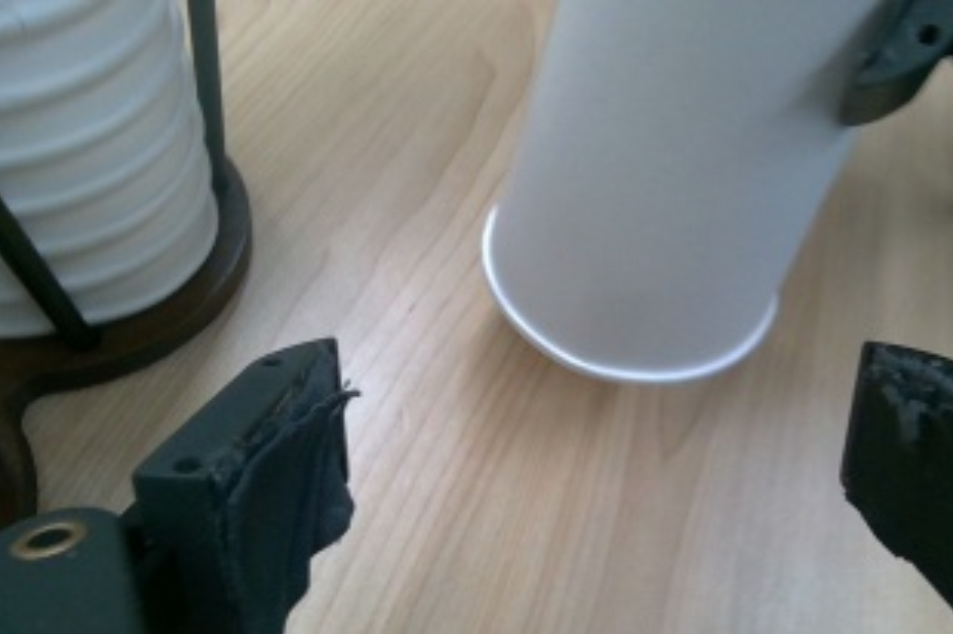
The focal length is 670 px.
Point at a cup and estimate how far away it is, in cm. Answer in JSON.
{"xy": [684, 140], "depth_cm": 15.1}
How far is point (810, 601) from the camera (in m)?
0.20
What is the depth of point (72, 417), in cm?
17.5
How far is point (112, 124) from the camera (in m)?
0.14
